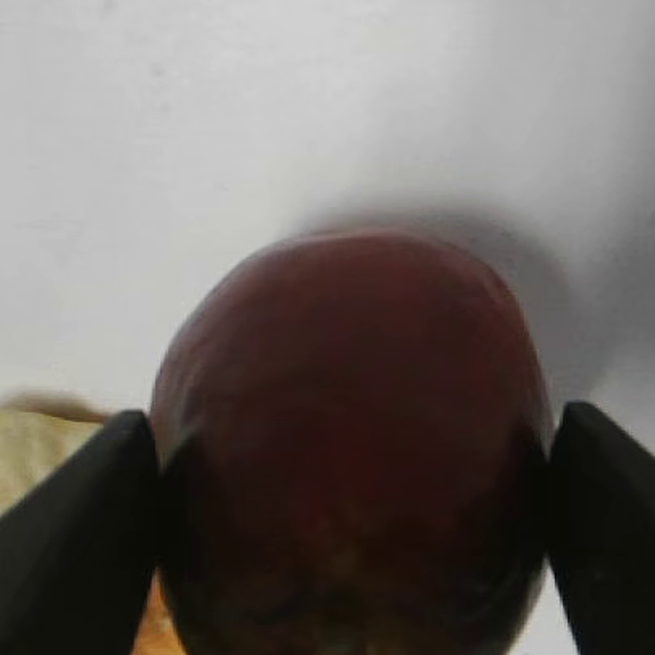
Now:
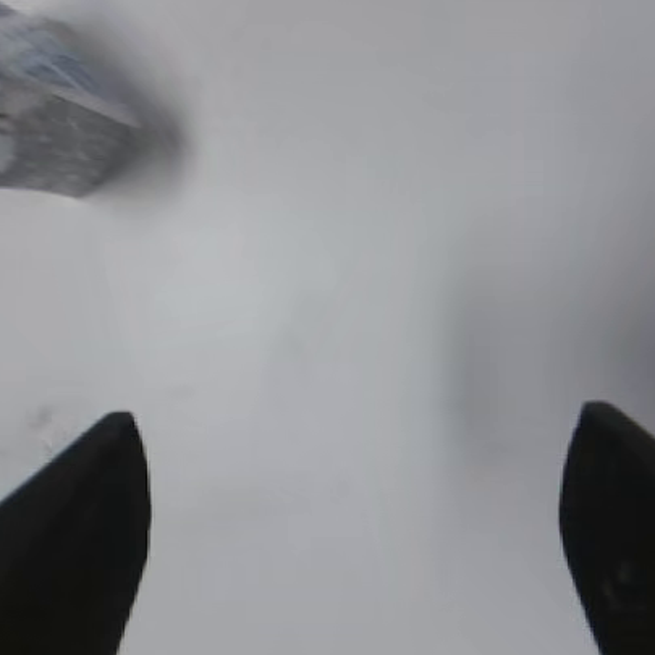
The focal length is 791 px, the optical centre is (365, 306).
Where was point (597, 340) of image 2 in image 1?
out of view
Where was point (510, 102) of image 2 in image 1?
out of view
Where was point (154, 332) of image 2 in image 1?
out of view
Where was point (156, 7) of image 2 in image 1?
out of view
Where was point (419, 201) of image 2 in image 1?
out of view
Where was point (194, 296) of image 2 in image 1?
out of view
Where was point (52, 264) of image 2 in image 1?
out of view
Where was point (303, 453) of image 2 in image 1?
out of view
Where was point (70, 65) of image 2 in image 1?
out of view
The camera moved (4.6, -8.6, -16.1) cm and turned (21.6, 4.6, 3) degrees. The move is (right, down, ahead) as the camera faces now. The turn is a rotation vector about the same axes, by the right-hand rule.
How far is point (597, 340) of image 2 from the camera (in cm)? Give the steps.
In image 1: out of view, so can't triangulate
Depth ≈ 29.4 cm
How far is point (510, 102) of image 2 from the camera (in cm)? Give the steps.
In image 1: out of view, so can't triangulate
Depth ≈ 28.5 cm
